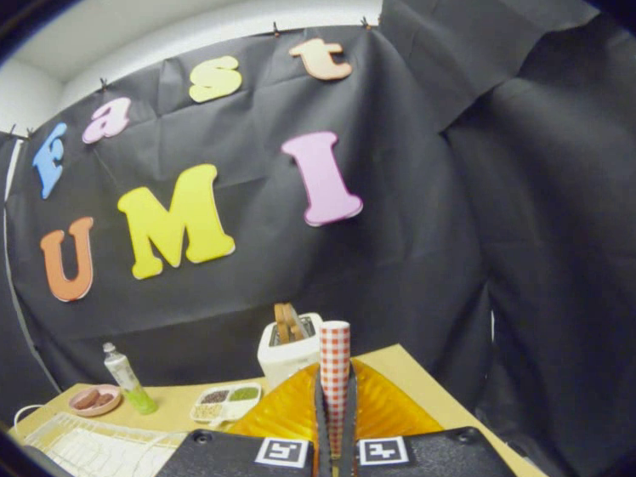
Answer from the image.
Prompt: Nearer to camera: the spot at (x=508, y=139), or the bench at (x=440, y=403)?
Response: The bench at (x=440, y=403).

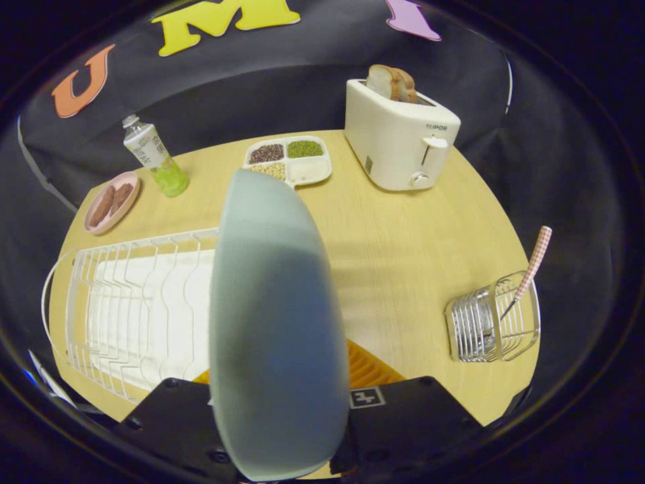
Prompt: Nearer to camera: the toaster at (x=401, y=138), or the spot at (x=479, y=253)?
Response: The toaster at (x=401, y=138).

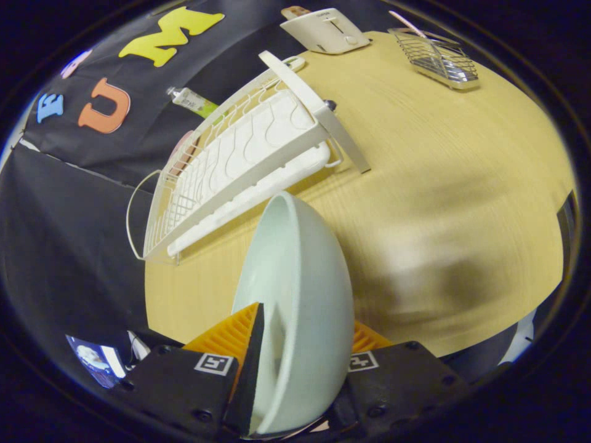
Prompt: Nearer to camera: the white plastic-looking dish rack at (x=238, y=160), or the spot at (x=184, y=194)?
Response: The white plastic-looking dish rack at (x=238, y=160).

